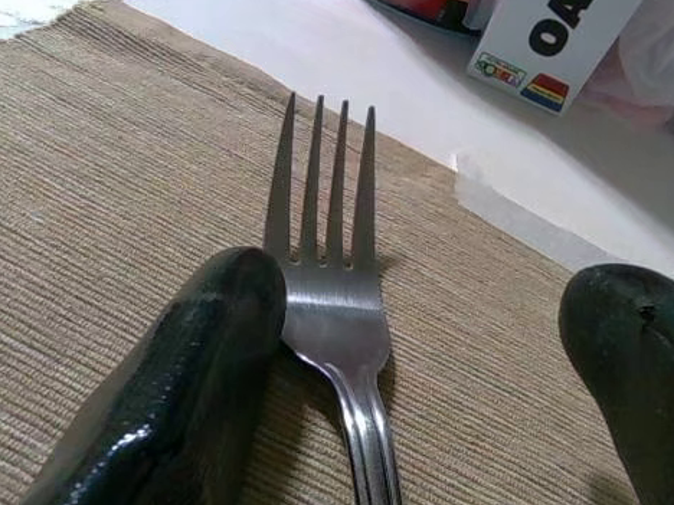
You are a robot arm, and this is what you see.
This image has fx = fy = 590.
What's the distance to the fork at (336, 330) from the camera position, in m? A rough figure will do.
About 0.11 m.

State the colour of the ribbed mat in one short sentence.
The ribbed mat is tan brown.

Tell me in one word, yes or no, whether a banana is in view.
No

So how far away from us is the point at (419, 78) in this picture, in m? A rough figure will do.
0.22 m or so.

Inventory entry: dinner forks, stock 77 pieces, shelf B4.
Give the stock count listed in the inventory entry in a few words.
77 pieces

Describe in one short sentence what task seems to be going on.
A gripper seems to be reaching to pick up a fork.

In this photo, does the point at (458, 124) lie less than 0.1 m from the point the shot was taken from? Answer yes or no.
no

How far is the point at (258, 469) from where the picture was taken, in m? A rough figure will do.
Roughly 0.09 m.

